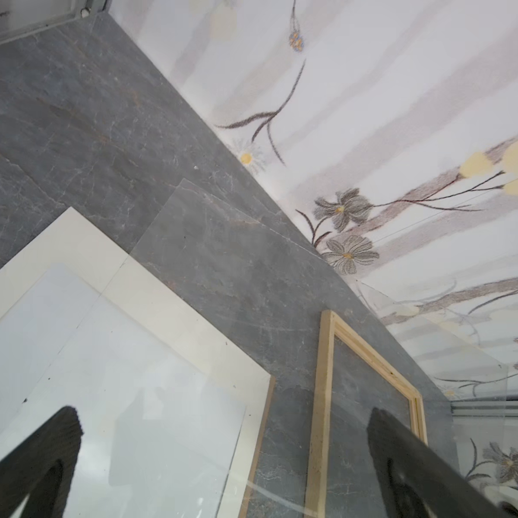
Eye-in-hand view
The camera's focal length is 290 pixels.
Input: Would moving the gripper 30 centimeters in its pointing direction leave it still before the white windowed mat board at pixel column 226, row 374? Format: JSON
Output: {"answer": false}
